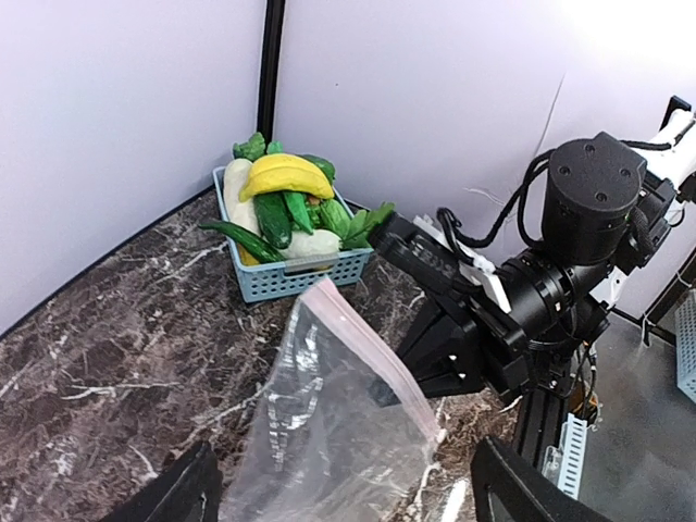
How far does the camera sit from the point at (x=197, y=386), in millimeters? 437 mm.
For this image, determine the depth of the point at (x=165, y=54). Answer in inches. 20.8 in.
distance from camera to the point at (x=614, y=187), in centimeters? 16.4 cm.
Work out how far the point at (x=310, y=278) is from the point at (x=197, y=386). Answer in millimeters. 231 mm.
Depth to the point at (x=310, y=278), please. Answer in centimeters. 56.4 cm.
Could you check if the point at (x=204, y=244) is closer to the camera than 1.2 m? Yes.
